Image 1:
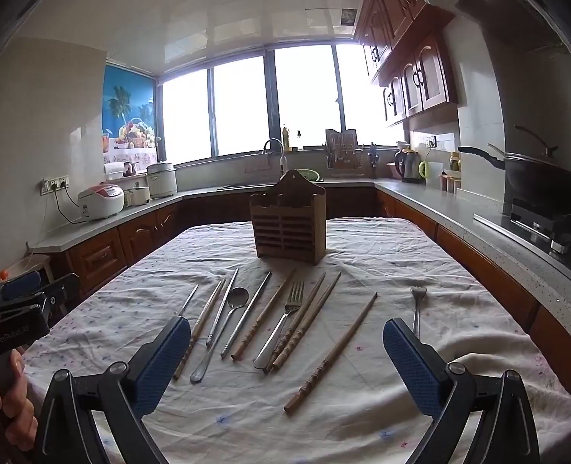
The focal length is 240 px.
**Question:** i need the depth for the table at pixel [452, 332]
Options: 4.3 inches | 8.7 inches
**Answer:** 8.7 inches

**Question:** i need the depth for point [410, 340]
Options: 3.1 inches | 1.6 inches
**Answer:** 3.1 inches

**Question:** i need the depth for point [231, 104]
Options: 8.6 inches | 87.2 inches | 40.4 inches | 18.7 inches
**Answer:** 87.2 inches

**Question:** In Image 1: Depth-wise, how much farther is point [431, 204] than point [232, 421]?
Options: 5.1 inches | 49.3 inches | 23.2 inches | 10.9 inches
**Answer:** 23.2 inches

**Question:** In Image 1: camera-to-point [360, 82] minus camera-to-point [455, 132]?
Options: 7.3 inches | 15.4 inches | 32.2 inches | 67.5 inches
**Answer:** 32.2 inches

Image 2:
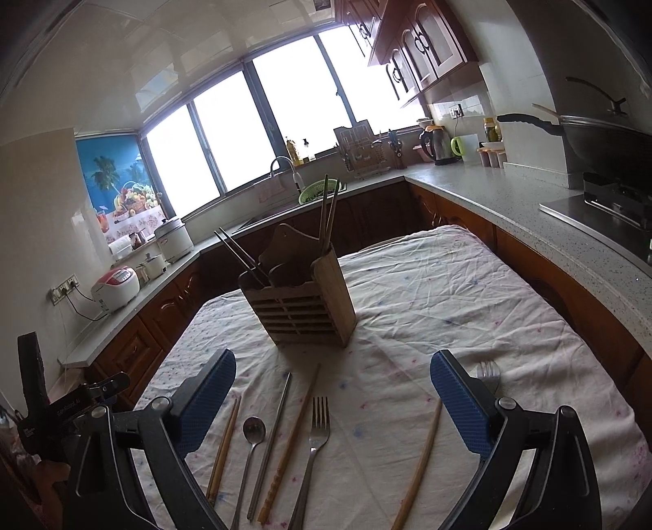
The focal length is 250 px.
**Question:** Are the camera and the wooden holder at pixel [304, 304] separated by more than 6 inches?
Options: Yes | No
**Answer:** Yes

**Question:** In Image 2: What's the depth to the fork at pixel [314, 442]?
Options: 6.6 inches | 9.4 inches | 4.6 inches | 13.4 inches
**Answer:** 9.4 inches

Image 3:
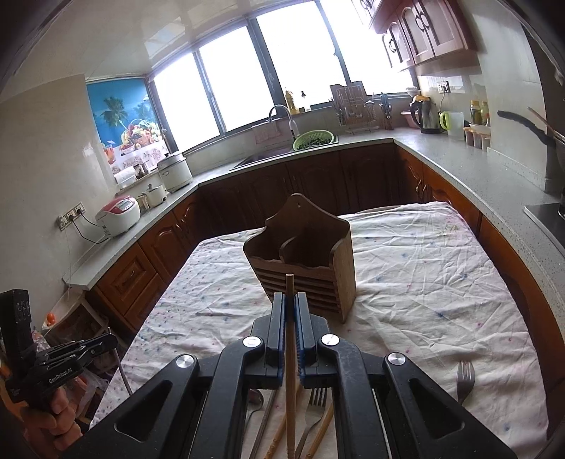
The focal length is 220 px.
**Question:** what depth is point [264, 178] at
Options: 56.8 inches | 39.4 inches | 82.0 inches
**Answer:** 56.8 inches

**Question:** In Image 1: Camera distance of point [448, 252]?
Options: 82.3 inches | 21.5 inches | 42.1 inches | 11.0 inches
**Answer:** 21.5 inches

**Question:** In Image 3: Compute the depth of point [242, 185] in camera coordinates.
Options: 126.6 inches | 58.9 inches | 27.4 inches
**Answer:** 58.9 inches

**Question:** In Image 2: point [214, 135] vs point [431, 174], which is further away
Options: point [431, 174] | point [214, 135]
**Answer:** point [214, 135]

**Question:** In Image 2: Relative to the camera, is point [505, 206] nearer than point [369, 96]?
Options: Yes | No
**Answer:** Yes

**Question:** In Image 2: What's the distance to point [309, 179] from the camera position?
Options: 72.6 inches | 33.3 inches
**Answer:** 72.6 inches

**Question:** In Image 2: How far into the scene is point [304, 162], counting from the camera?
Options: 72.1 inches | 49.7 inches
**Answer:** 72.1 inches

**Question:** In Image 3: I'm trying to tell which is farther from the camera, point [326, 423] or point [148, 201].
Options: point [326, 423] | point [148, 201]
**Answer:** point [148, 201]

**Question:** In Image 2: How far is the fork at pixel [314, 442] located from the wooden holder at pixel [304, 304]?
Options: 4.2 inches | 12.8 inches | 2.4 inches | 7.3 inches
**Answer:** 7.3 inches

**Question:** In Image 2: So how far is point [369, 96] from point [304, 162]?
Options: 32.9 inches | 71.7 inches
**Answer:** 32.9 inches

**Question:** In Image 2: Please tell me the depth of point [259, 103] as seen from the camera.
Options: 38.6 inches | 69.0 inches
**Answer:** 69.0 inches

